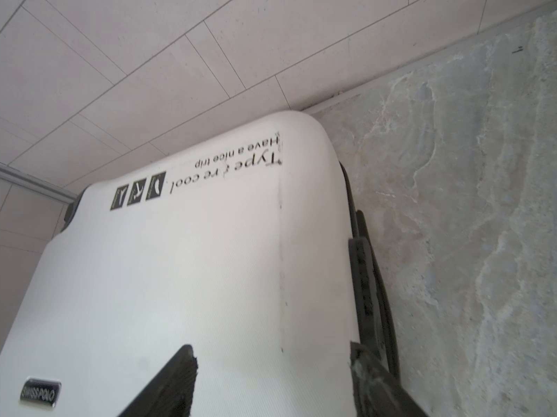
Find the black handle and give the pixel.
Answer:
[378, 281]

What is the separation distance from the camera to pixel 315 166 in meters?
0.18

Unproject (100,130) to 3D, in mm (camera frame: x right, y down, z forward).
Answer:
(-404, -165, 523)

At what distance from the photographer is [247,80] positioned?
443 millimetres

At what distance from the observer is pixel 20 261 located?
1.985 feet

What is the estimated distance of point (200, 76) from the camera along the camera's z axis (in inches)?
17.01

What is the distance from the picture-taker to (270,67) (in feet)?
1.39

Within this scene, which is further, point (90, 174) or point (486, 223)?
point (90, 174)

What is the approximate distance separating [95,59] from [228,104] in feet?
0.74

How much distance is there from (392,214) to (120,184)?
1.136 ft

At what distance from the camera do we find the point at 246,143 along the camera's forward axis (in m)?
0.20

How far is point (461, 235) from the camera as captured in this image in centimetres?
29.0

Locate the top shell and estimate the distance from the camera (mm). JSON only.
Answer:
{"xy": [181, 270], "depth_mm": 173}

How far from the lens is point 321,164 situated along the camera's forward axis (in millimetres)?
183

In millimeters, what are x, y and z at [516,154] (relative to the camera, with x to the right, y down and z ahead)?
(286, -60, 302)

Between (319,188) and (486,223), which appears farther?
(486,223)

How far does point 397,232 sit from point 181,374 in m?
0.31

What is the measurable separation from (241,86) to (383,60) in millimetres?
251

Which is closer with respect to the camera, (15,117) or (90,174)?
(15,117)
